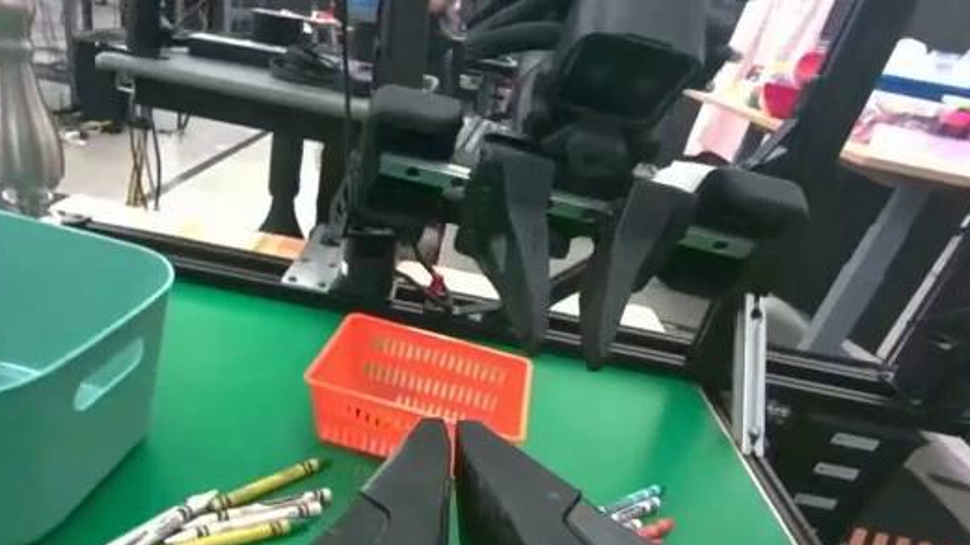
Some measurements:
1. find the forward offset of the yellow crayon seen at (263,486) from the fingertips along the gripper's pointing direction
about 23.1cm
2. Up-down offset from the TCP line to the yellow crayon seen at (263,486), per the wrist camera?
16.2cm down
3. what sideways move puts the gripper in line with the yellow crayon seen at (263,486)?
9.7cm left
